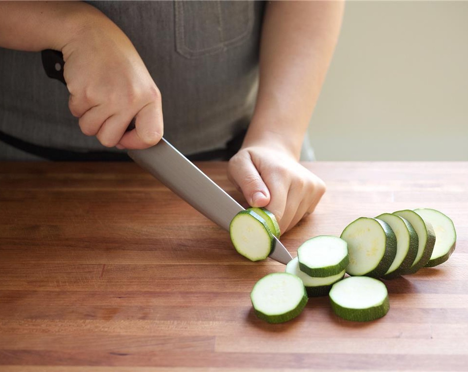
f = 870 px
[request] What's the distance from my viewpoint to the chef's knife at pixel [178, 173]? [centimetres]
[reply] 78.2
[request] So how far is the knife handle at pixel [57, 70] from the chef's knife at pixel [178, 173]? [centimetres]
[reply] 14.8
[request] Tell me the distance from the camera to the surface at [202, 302]. [centimetres]
[reply] 70.3
[request] Find which of the surface at [147, 15] and the surface at [331, 267] lies farther from the camera.
[reply] surface at [147, 15]
[request] How far from the camera would you say the knife handle at pixel [57, 70] is? [centimetres]
[reply] 80.0
